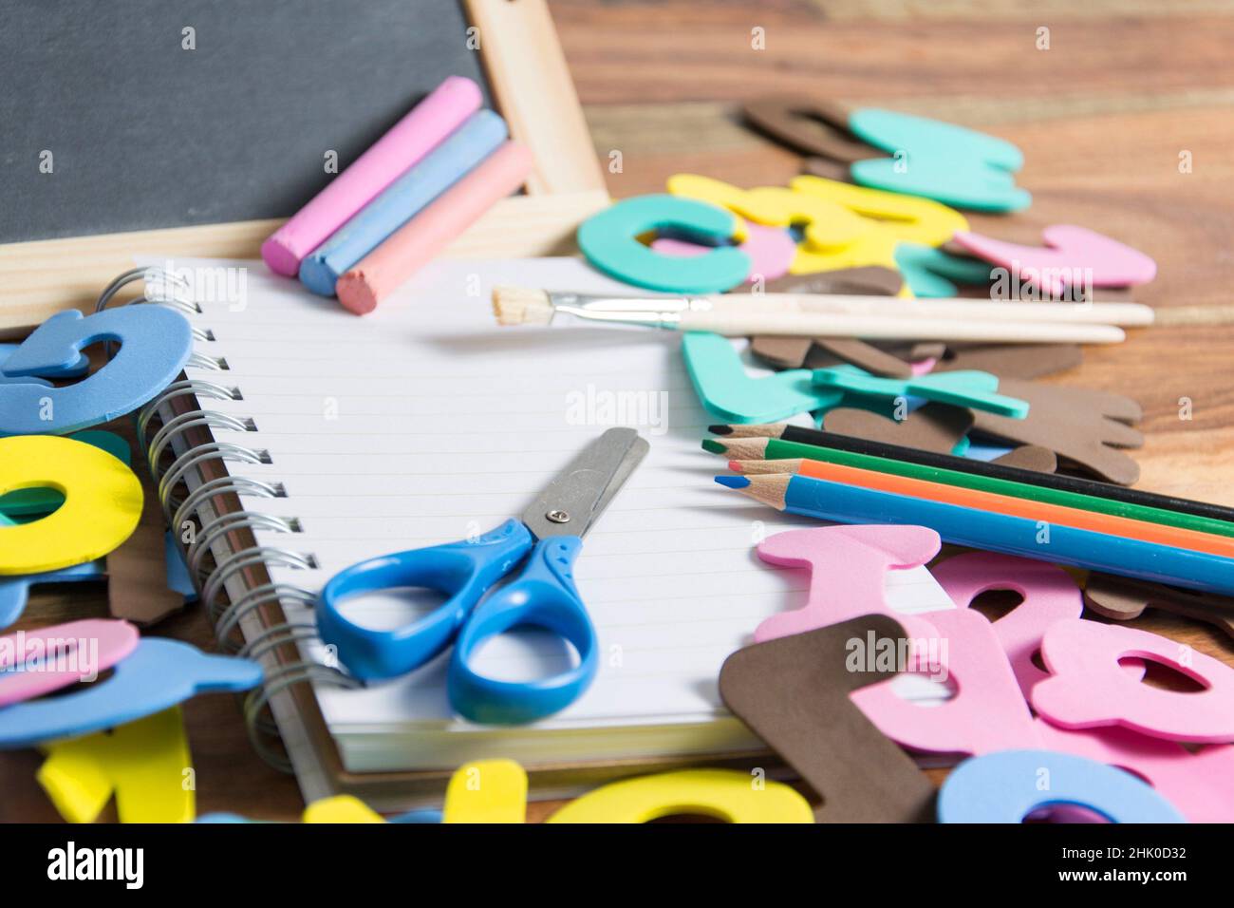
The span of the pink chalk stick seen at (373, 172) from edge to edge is 11 millimetres.
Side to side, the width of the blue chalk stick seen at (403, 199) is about 10 millimetres.
